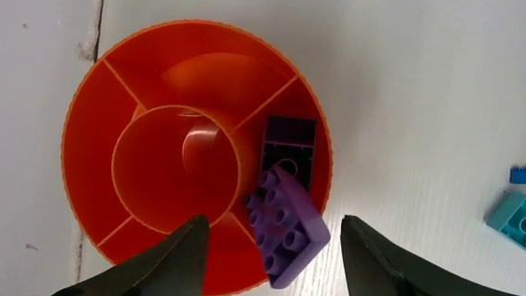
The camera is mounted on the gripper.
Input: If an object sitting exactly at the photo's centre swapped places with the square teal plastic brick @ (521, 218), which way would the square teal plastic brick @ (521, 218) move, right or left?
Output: Left
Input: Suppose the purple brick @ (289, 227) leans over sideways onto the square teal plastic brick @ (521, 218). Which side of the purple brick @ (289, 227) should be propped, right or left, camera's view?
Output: Right
